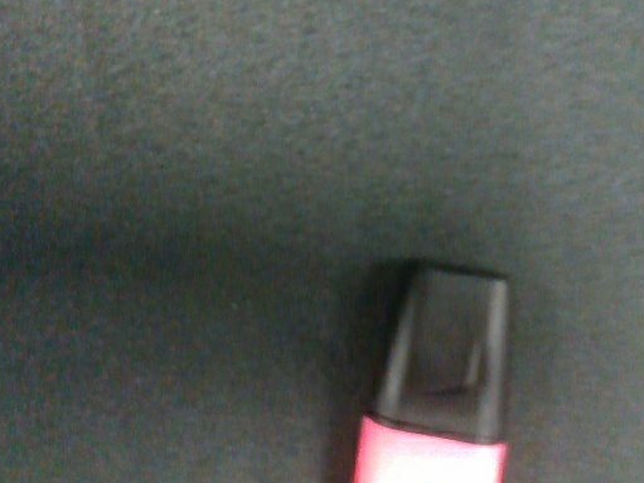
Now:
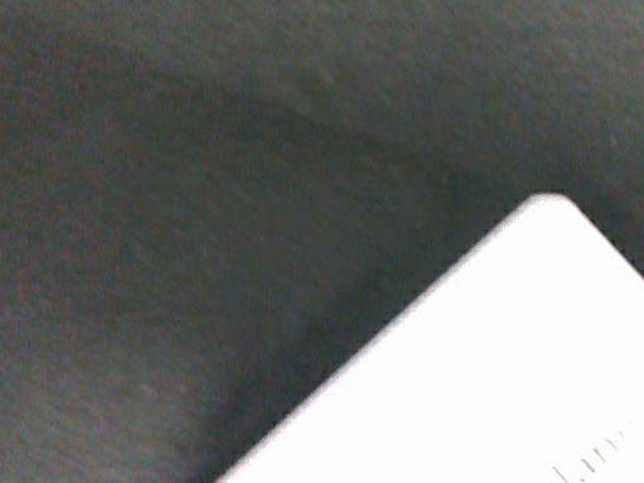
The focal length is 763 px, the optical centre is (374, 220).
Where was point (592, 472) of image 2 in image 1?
out of view
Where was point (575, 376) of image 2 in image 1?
out of view
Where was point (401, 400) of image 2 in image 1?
out of view
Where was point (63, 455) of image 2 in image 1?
out of view
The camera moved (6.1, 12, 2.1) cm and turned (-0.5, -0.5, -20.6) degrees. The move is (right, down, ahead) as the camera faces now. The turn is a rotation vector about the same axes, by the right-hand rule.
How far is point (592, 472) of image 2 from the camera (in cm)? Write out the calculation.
Match in image 1: out of view, so can't triangulate
Depth by eye ≈ 12.1 cm
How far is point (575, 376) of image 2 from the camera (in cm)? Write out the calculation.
Match in image 1: out of view, so can't triangulate
Depth by eye ≈ 12.2 cm
